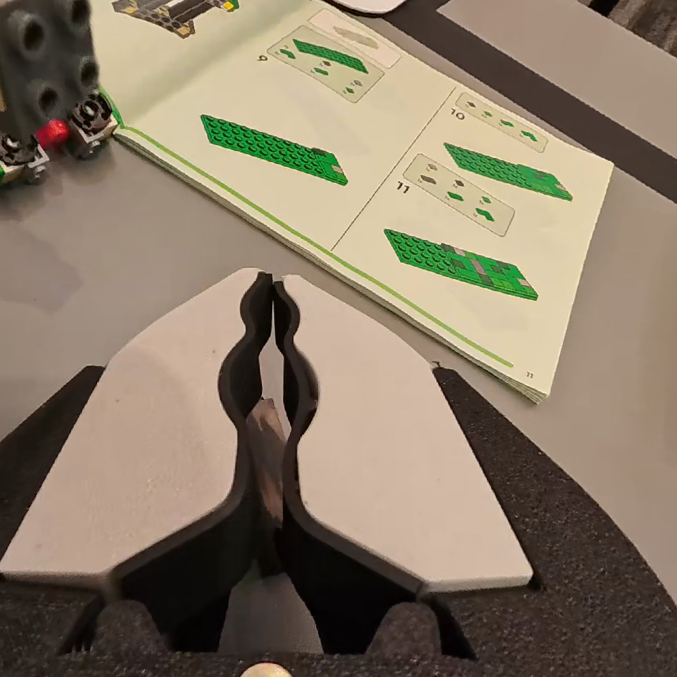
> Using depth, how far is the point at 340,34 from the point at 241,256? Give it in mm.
178 millimeters
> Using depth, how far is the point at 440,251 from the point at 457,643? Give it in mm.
194 millimeters
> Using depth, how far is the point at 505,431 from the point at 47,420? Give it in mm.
69 millimeters
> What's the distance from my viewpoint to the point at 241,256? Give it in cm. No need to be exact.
20 centimeters
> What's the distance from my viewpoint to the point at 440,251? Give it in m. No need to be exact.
0.24 meters
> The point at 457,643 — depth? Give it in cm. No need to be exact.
6 centimeters
